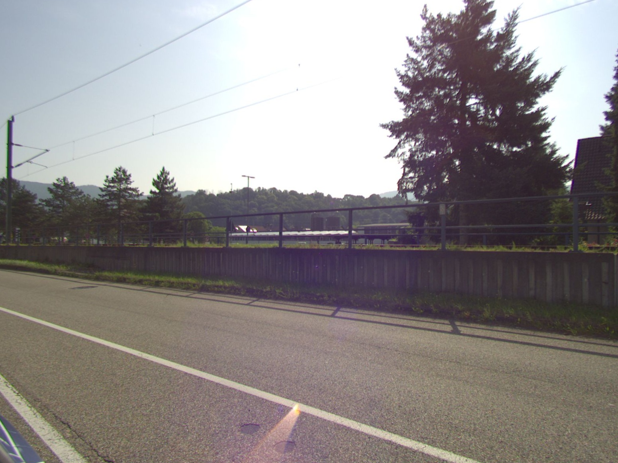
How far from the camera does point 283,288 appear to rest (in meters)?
10.1

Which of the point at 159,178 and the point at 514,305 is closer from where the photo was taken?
the point at 514,305

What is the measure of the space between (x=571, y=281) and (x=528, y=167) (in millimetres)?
18230

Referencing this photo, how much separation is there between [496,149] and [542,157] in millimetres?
2960

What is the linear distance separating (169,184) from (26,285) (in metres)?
39.2

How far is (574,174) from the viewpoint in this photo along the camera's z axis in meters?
23.2

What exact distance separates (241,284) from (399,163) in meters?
19.8

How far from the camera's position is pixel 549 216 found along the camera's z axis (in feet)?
75.5

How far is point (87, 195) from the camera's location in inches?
2591

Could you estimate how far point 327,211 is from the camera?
10.3 meters

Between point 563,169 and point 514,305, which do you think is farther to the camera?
point 563,169

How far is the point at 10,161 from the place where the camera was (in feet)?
97.8

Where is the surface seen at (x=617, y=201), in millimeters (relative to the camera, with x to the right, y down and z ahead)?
(18560, -1739, 23462)

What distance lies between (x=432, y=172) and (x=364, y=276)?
15.8 metres

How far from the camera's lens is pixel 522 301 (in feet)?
22.9

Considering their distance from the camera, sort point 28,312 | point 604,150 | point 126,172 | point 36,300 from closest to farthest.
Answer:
point 28,312 < point 36,300 < point 604,150 < point 126,172

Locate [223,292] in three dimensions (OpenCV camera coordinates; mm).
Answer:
(-2287, 1587, 10735)

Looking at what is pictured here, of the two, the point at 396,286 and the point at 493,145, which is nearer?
the point at 396,286

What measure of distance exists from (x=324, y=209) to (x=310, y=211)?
48 cm

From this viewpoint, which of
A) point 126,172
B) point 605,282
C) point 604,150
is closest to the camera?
point 605,282

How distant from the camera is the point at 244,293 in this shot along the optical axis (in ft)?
33.4

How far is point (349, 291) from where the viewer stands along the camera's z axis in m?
8.97

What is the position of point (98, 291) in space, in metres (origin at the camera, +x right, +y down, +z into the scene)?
(-6.31, 1.74, 12.08)
